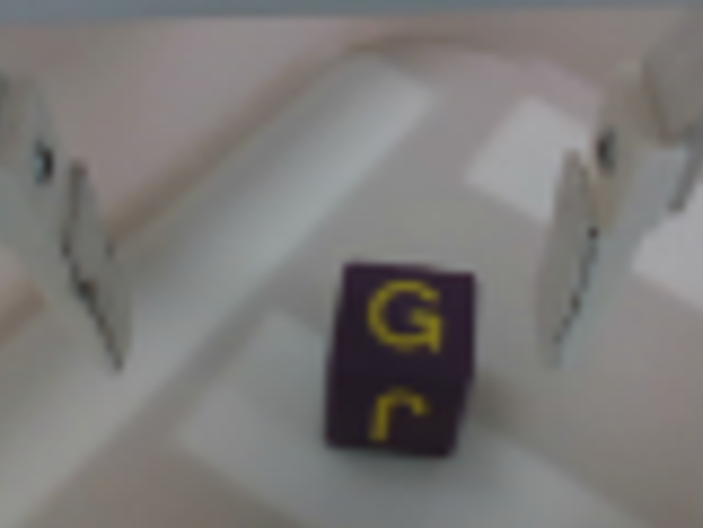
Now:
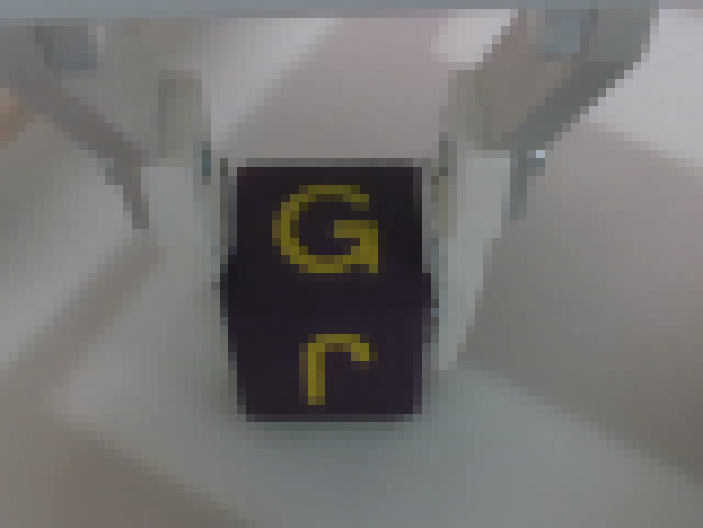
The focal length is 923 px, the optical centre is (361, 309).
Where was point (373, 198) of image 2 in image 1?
[442, 297]
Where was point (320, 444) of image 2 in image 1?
[380, 476]
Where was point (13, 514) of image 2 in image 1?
[150, 513]
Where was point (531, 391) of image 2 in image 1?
[538, 446]
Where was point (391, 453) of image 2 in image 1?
[433, 486]
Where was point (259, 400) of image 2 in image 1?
[339, 439]
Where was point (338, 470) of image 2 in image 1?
[393, 496]
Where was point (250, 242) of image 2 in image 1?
[349, 323]
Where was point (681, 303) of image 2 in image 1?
[651, 387]
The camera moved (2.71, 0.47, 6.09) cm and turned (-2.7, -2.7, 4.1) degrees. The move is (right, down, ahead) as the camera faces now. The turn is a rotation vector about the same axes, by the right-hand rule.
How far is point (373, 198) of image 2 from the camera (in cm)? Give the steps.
In image 1: (442, 297)
Lens distortion: small
Corrected for the turn = (442, 297) rotated by (2.7, 2.7, -4.1) degrees = (484, 246)
Parallax in x = 484 - 373 = 111 px
Pixels from centre = 484 - 361 = 123 px
Depth = (focal length * move right - pixels from centre * move ahead) / parallax = (923 * 2.71 - 123 * 6.09) / 111 = (2501.33 - 749.07) / 111 = 1752.26 / 111 = 15.8 cm
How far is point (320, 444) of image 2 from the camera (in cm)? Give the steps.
In image 1: (380, 476)
Lens distortion: small
Corrected for the turn = (380, 476) rotated by (2.7, 2.7, -4.1) degrees = (434, 428)
Parallax in x = 434 - 320 = 114 px
Pixels from centre = 434 - 361 = 73 px
Depth = (focal length * move right - pixels from centre * move ahead) / parallax = (923 * 2.71 - 73 * 6.09) / 114 = (2501.33 - 444.57) / 114 = 2056.76 / 114 = 18.0 cm
